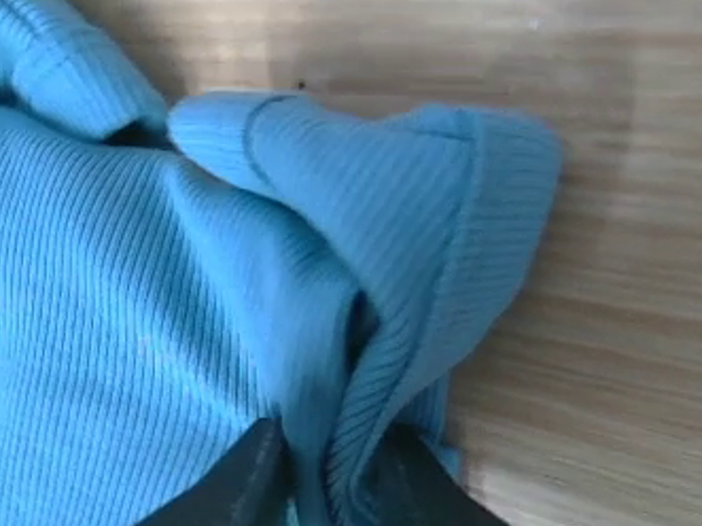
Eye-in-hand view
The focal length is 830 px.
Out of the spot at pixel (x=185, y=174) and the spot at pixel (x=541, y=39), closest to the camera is the spot at pixel (x=541, y=39).
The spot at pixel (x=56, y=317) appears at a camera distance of 150mm.
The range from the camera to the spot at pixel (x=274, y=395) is 131mm.
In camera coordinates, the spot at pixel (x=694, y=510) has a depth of 123mm.
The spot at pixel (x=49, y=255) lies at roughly 149mm from the camera.
